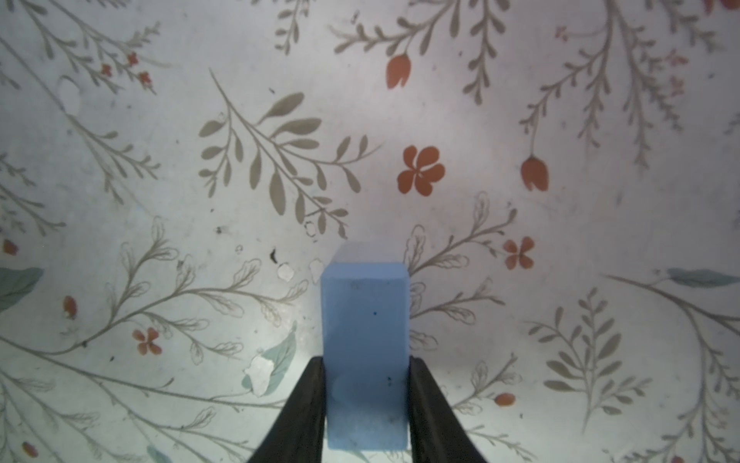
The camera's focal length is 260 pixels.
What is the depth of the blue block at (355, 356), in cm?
8.5
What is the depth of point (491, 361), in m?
0.101
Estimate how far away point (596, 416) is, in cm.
10.3
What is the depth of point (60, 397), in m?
0.110
